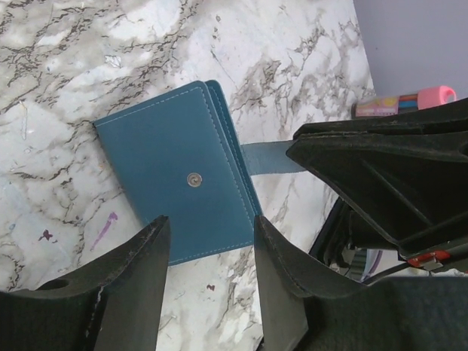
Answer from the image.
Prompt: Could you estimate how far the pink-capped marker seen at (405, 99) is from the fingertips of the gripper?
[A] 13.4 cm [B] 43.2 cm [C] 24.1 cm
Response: [B] 43.2 cm

